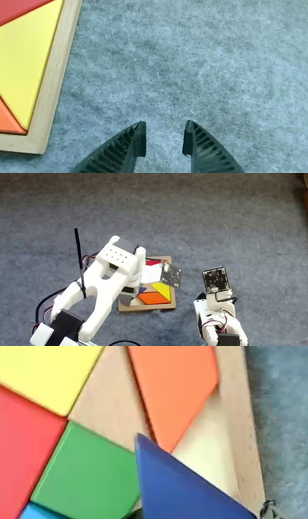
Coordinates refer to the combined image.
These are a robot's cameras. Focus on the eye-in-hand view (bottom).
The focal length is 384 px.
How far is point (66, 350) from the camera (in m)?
0.118
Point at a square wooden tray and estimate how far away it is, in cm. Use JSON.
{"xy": [231, 388], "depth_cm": 12.8}
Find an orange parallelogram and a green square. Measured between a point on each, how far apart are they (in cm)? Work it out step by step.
Orange parallelogram: pixel (171, 354), depth ≈ 12.0 cm
Green square: pixel (86, 477), depth ≈ 13.7 cm
Difference across the image ≈ 5.0 cm
Depth difference = 13.7 - 12.0 = 1.7 cm
Distance = √(difference across the image² + depth difference²) = √(5.0² + 1.7²) = 5.3 cm
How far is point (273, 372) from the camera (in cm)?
13.5
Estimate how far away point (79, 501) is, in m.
0.142
